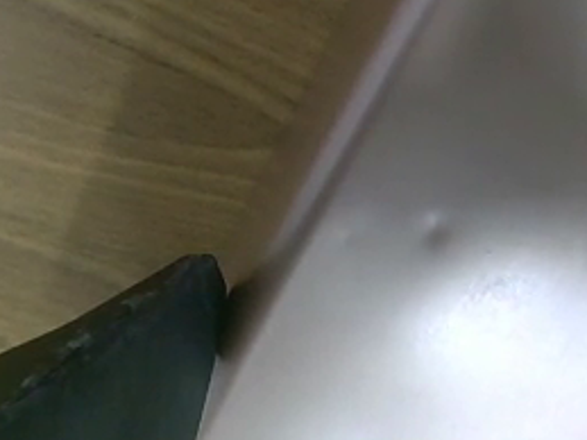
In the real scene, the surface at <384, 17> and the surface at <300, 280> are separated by 4.2 centimeters, point to point.
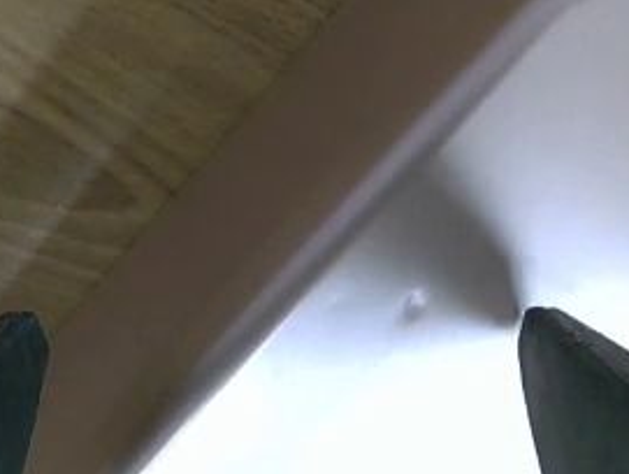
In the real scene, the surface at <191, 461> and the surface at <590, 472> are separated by 6.3 centimeters, point to point.
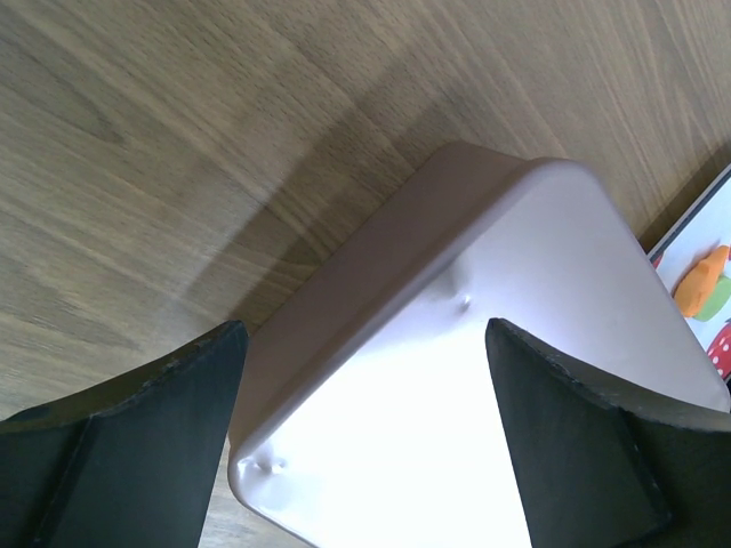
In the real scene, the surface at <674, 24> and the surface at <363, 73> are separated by 19.2 centimeters, point to point.
